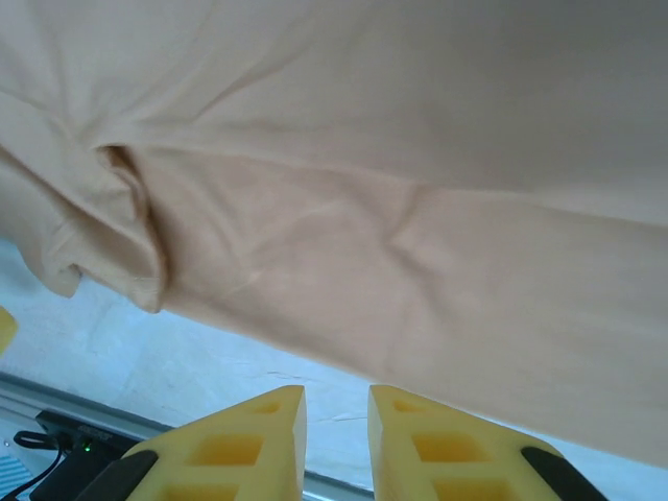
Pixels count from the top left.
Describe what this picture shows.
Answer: A wrinkled tan fabric is spread over a pale surface, with two yellow gripper fingers at the bottom edge and a black device with a cable in the lower left corner.
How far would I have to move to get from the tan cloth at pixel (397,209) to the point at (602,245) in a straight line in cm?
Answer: Around 6.5 centimeters
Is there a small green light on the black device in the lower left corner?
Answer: Yes, the black device has a small green light on it.
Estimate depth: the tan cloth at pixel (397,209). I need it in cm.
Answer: Around 14.7 centimeters
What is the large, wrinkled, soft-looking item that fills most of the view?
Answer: It is a piece of tan cloth.
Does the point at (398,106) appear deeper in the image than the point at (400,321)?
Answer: No
